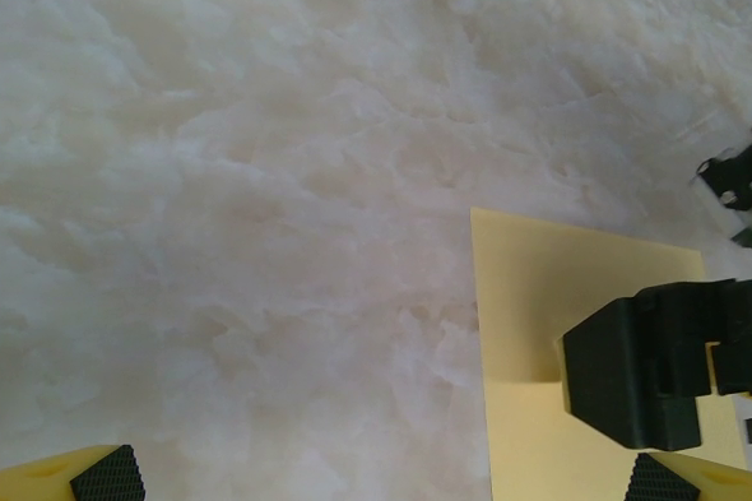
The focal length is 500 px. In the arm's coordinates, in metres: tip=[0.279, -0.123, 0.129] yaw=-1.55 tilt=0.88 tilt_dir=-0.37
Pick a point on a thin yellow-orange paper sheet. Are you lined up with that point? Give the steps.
Thin yellow-orange paper sheet: at (546, 274)
Going straight down, the gripper lands at: (254, 469)
Gap right in the image ≈ 0.152 m
Gap up in the image ≈ 0.106 m
Image right, in the arm's axes = (cos(yaw), sin(yaw)) = (cos(-1.55), sin(-1.55)) = (0.021, -1.000)
Image up, in the arm's axes = (-sin(yaw), cos(yaw)) = (1.000, 0.021)
Move = gap right * image right + gap up * image up = 0.152 * (0.021, -1.000) + 0.106 * (1.000, 0.021) = (0.109, -0.150) m
New position = tip + move = (0.279, -0.123) + (0.109, -0.150) = (0.388, -0.273) m
Distance to move = sqrt(0.109^2 + (-0.150)^2) = 0.185 m
Lined up (within 0.02 m)? 0.185 >= 0.02, so no
